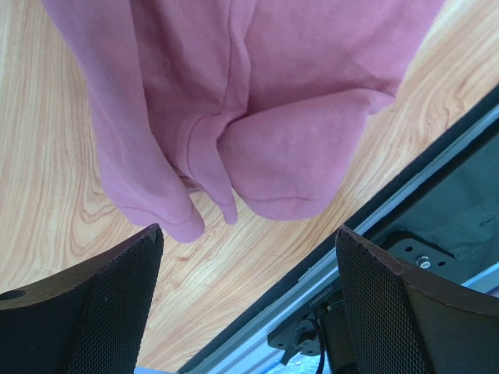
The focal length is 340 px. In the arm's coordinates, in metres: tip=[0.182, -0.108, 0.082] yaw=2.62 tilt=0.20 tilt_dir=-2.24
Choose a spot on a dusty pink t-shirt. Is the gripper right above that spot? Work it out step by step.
Dusty pink t-shirt: at (239, 84)
Where the gripper would land: (247, 174)
Error right in the picture ≈ -0.004 m
Error up in the picture ≈ 0.041 m
Picture right, in the arm's axes = (cos(yaw), sin(yaw)) = (cos(2.62), sin(2.62)) = (-0.867, 0.498)
Picture up, in the arm's axes = (-sin(yaw), cos(yaw)) = (-0.498, -0.867)
Move = error right × picture right + error up × picture up = -0.004 × (-0.867, 0.498) + 0.041 × (-0.498, -0.867) = (-0.017, -0.038) m
New position = tip + move = (0.182, -0.108) + (-0.017, -0.038) = (0.165, -0.146) m
Distance to move = √((-0.017)² + (-0.038)²) = 0.042 m
Lined up (within 0.02 m)? 0.042 ≥ 0.02, so no
